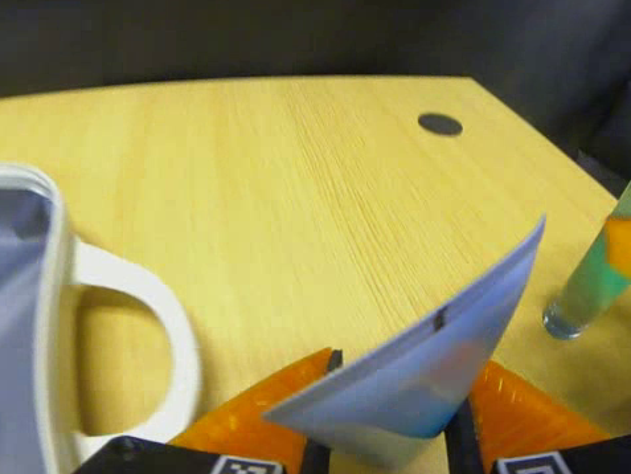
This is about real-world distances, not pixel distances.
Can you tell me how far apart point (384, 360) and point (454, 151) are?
1.417 feet

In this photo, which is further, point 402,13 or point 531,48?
point 531,48

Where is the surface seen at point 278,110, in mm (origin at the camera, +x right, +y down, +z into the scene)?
(-49, -171, 485)

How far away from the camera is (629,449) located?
62 mm

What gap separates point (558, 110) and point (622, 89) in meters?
0.205

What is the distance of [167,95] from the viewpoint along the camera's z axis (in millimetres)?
485

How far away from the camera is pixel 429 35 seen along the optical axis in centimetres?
50.6

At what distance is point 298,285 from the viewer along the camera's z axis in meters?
0.315

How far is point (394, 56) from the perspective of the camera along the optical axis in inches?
20.93

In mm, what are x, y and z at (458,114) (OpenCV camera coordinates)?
(195, -190, 529)

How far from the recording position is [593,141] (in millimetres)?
787

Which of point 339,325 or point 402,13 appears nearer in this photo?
point 339,325

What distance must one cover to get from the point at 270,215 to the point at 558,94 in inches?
24.82

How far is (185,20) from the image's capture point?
420 millimetres

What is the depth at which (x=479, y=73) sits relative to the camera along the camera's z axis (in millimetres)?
578

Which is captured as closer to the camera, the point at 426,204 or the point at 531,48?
the point at 426,204

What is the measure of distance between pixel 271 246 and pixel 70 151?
262 millimetres

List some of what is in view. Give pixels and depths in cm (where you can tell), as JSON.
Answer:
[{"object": "small white suitcase", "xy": [48, 327]}, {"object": "bottle", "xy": [590, 287]}, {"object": "table", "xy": [293, 195], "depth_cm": 38.6}, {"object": "blue-and-white squeeze tube", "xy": [418, 360], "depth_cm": 8.7}]
